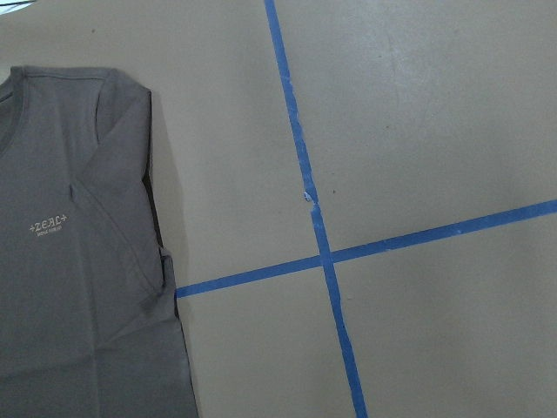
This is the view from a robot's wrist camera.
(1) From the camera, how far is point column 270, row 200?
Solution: Estimated at 0.384 meters.
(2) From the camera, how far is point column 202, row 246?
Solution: Estimated at 0.401 meters.
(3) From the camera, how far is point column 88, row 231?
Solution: Estimated at 0.445 meters.
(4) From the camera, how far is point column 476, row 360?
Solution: Estimated at 0.317 meters.
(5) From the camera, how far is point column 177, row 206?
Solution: Estimated at 0.415 meters.
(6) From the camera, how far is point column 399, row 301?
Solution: Estimated at 0.339 meters.
